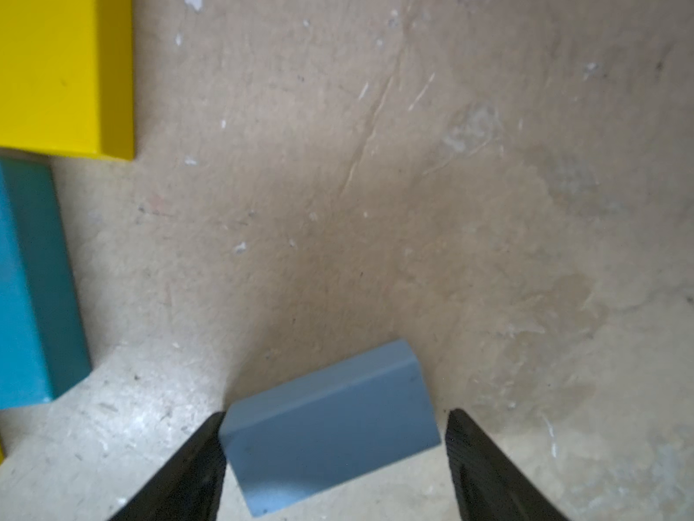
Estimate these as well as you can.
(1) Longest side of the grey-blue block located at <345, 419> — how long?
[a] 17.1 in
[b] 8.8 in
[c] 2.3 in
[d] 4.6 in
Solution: c
